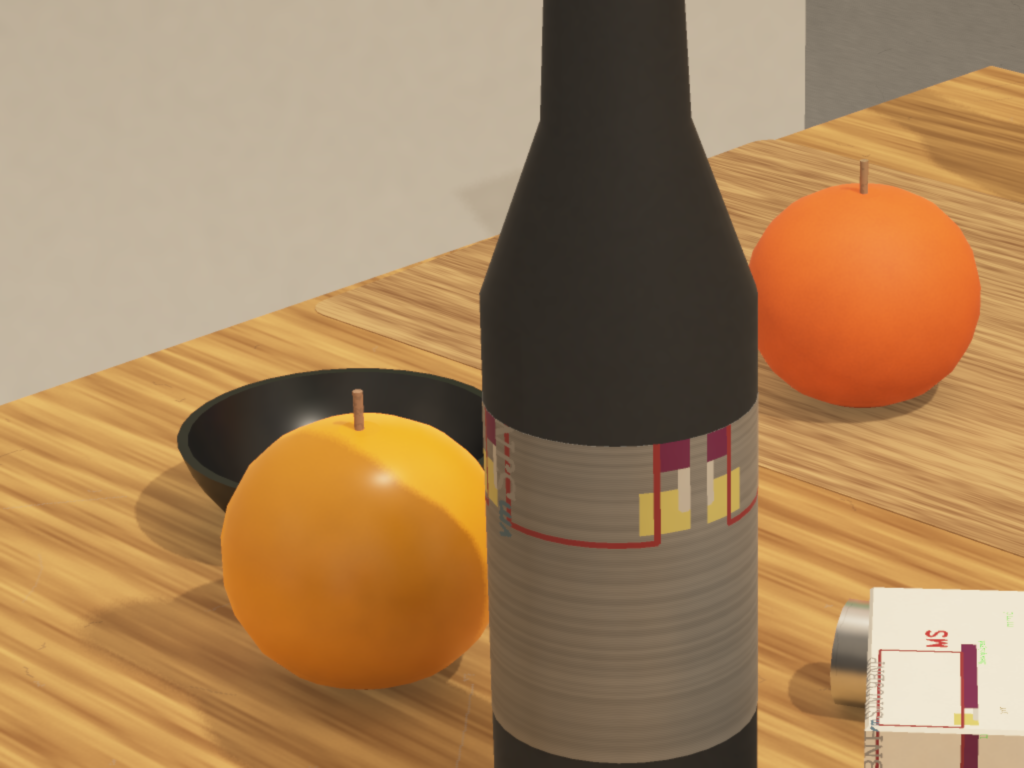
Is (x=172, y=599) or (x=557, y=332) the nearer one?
(x=557, y=332)

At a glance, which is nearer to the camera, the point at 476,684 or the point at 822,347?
the point at 476,684

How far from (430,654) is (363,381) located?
163 mm

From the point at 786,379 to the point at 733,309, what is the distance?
0.987ft

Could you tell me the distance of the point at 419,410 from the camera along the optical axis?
0.98m

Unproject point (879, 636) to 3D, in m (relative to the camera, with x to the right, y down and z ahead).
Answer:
(0.078, 0.054, 0.720)

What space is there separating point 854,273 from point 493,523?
274 millimetres

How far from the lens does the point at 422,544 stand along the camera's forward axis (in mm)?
822

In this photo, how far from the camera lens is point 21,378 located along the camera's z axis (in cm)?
319.4

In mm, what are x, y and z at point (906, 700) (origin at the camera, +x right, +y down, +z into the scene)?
(81, 65, 693)

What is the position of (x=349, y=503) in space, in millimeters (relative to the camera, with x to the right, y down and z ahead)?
(-40, 29, 822)

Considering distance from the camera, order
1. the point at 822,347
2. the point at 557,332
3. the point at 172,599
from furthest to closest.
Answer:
the point at 822,347 → the point at 172,599 → the point at 557,332

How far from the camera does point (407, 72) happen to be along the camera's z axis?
4076mm

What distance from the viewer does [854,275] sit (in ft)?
3.22

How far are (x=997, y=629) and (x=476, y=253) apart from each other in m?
0.46

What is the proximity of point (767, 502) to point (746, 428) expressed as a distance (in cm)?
23.7

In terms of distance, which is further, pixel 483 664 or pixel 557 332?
pixel 483 664

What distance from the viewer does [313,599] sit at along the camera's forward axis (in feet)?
2.70

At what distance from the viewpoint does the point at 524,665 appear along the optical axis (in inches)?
29.04

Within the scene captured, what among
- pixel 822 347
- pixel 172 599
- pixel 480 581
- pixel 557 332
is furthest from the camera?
pixel 822 347

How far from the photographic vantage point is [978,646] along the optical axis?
715mm

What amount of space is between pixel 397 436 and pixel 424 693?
6.7cm

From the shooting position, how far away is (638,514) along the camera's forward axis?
2.340 feet
